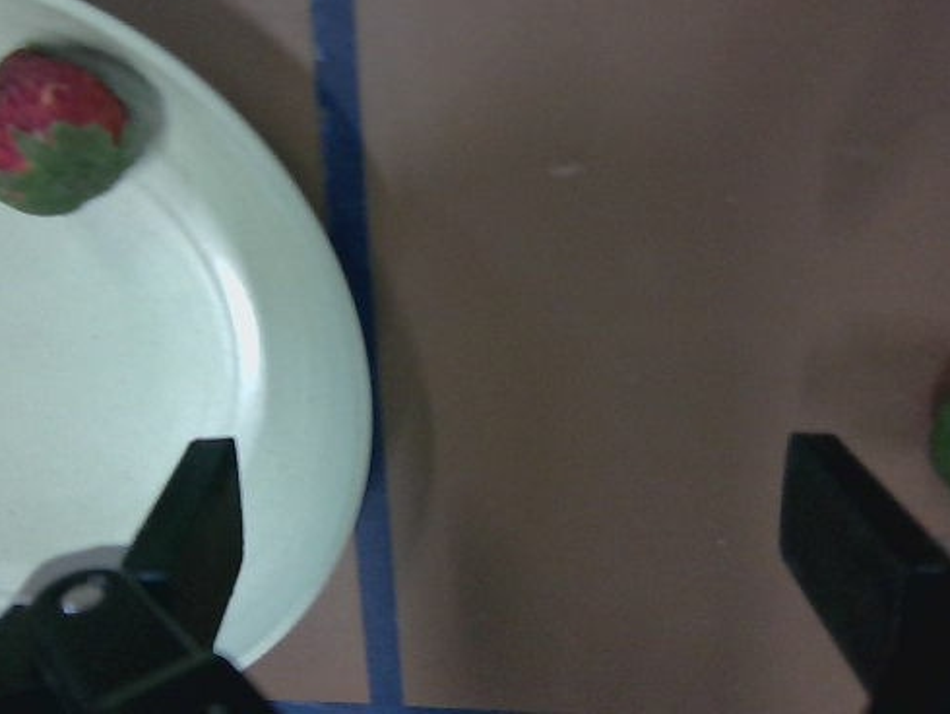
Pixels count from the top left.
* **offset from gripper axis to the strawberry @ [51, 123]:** Left by 9 centimeters and up by 6 centimeters.
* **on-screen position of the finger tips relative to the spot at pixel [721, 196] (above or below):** Below.
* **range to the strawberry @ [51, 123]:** 17 centimeters.
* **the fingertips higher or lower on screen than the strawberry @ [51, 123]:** Lower.
